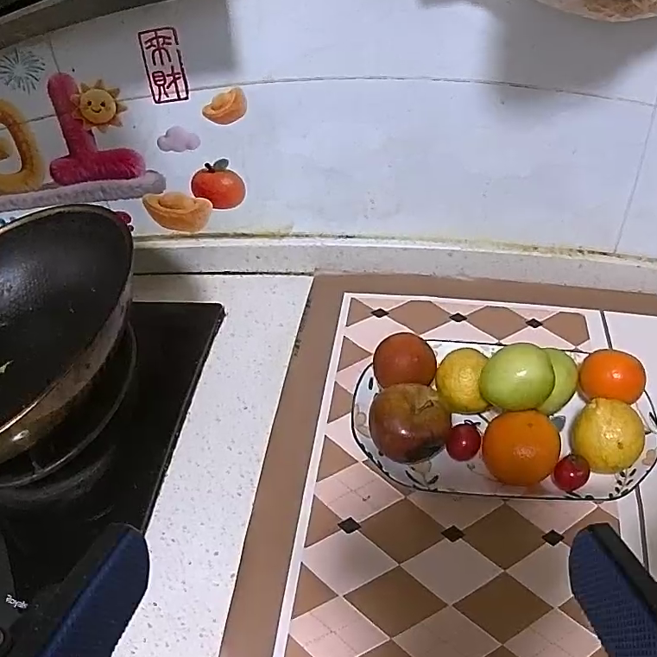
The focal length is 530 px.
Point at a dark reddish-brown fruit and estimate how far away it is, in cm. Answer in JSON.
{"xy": [407, 420], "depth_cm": 39.9}
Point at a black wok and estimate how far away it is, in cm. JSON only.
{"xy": [14, 327], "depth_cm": 48.8}
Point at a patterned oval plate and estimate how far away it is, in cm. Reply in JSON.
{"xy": [440, 475], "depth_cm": 42.7}
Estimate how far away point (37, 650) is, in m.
0.07
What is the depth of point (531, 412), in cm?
40.7
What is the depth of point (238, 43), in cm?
40.6
